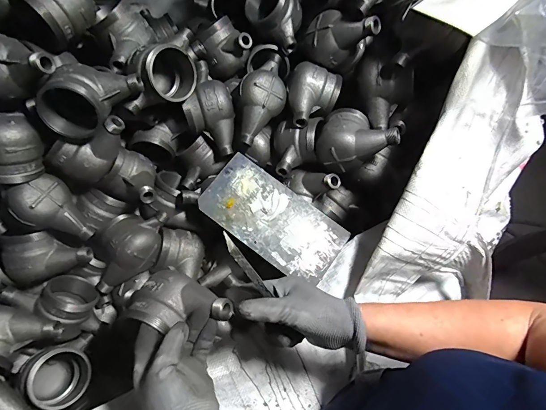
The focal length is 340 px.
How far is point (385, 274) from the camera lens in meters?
0.506

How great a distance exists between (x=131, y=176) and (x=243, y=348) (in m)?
0.321

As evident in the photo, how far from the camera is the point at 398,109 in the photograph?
0.558 metres

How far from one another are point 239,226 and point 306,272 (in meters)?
0.133

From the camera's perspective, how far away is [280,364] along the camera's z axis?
469 mm

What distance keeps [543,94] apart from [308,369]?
47.0 centimetres

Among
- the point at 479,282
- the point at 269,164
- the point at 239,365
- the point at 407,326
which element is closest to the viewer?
the point at 407,326

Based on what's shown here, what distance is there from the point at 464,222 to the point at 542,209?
1351mm

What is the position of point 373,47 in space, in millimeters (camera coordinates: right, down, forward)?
(164, -259, 552)

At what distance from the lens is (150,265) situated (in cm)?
57.9

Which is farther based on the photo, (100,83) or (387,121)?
(387,121)

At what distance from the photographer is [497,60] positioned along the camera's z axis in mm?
438

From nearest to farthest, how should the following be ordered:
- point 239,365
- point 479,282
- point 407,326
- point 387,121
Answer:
1. point 407,326
2. point 239,365
3. point 479,282
4. point 387,121

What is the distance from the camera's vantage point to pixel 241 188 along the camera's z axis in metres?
0.569

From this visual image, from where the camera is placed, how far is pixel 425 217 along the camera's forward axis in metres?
0.457

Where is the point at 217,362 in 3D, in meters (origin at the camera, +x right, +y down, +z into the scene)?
(-0.073, 0.206, 0.439)

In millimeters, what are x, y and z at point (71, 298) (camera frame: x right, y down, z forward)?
(-345, 159, 574)

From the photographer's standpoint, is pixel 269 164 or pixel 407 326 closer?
pixel 407 326

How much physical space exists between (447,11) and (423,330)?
0.370m

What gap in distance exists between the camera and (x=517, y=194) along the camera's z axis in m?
1.481

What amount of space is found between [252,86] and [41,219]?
1.237 ft

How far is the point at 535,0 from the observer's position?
14.79 inches
